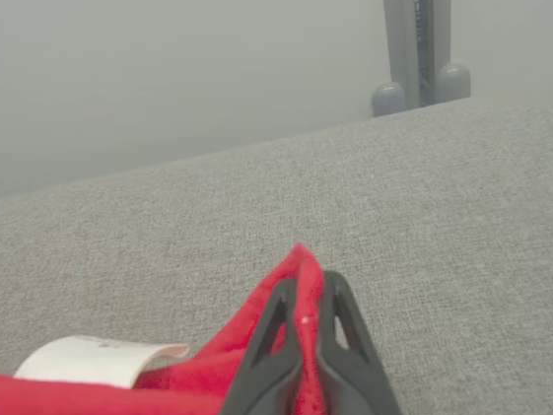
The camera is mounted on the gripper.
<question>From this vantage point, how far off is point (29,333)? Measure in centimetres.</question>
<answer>About 21.2 centimetres.</answer>
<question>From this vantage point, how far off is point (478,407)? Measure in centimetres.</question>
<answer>About 13.8 centimetres.</answer>
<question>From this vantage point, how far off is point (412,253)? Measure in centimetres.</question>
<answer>About 19.5 centimetres.</answer>
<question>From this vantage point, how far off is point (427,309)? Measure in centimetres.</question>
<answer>About 17.1 centimetres.</answer>
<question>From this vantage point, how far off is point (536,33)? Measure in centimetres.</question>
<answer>About 52.1 centimetres.</answer>
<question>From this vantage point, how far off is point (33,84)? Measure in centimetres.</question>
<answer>About 55.9 centimetres.</answer>
